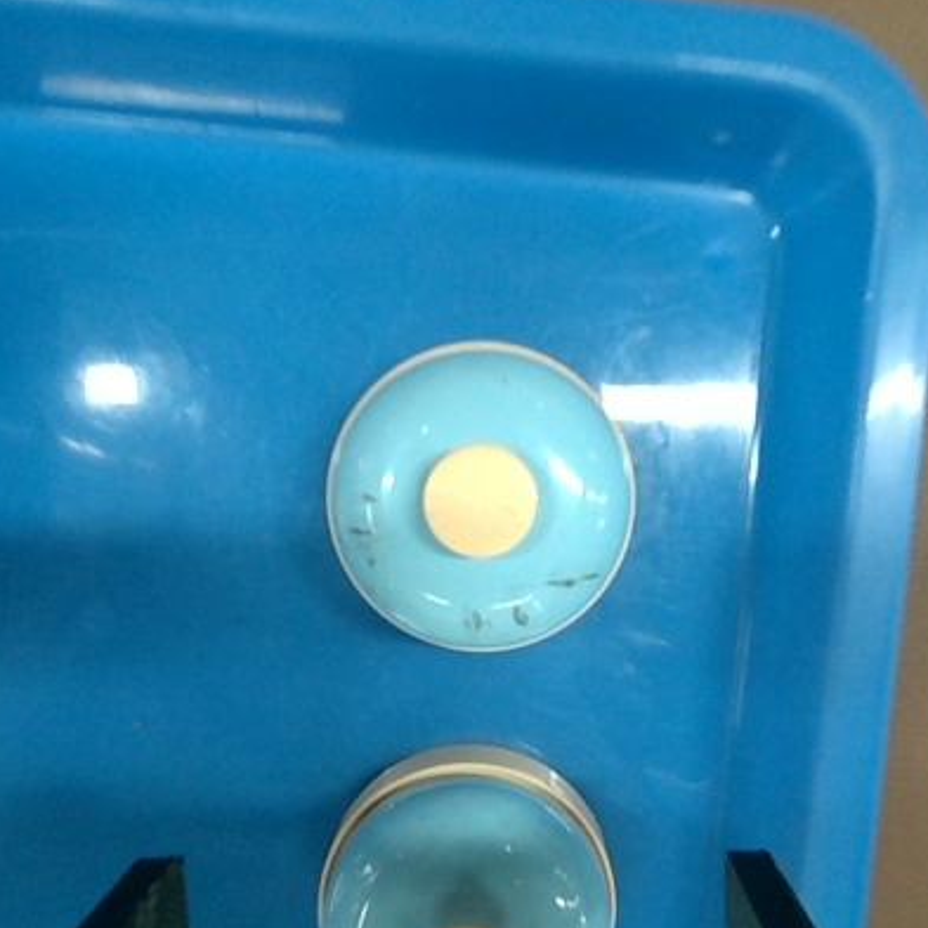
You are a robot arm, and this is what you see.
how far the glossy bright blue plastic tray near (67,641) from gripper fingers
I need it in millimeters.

about 104 mm

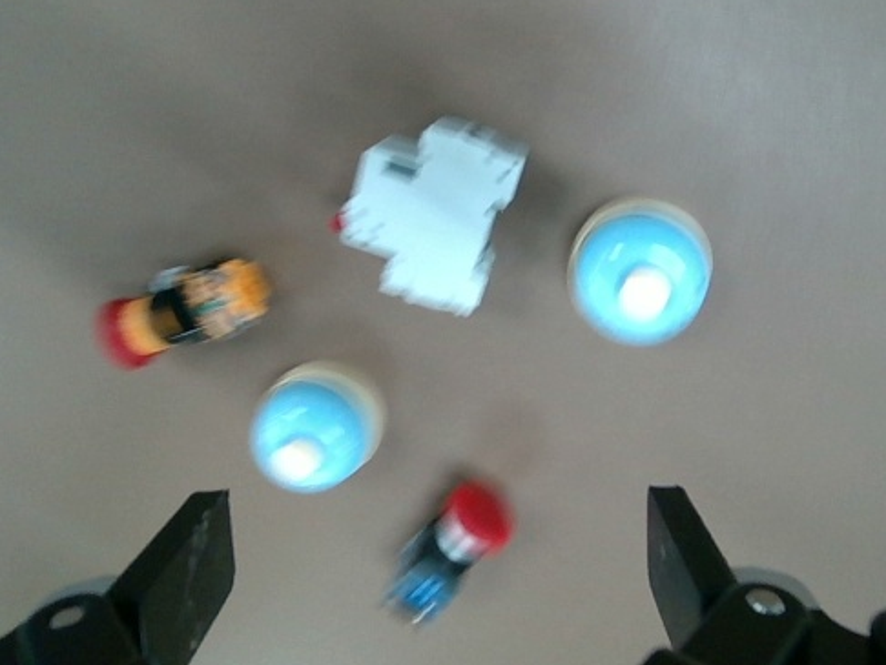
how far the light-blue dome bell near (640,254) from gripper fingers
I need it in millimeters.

about 165 mm

